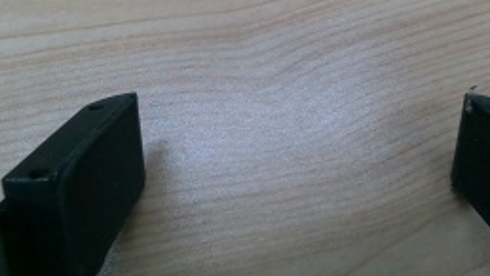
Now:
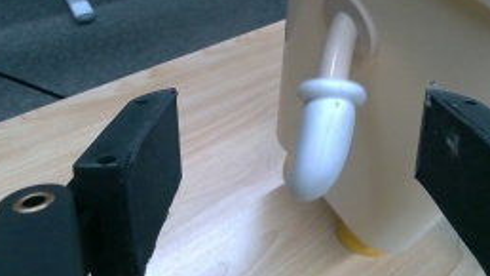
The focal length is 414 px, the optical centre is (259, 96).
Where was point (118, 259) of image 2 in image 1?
on the gripper
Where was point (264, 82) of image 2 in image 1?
out of view
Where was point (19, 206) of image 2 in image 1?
on the gripper
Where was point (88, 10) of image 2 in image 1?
out of view
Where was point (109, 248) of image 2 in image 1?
on the gripper
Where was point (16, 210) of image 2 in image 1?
on the gripper
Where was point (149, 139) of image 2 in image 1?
on the gripper
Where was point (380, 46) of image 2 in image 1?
out of view
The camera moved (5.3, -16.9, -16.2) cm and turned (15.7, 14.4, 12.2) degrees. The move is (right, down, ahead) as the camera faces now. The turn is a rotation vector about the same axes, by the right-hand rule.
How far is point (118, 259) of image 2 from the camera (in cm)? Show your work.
In image 1: it moves with the camera, so can't triangulate
Depth by eye ≈ 7.2 cm
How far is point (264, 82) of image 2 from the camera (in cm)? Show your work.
In image 1: out of view, so can't triangulate
Depth by eye ≈ 47.5 cm
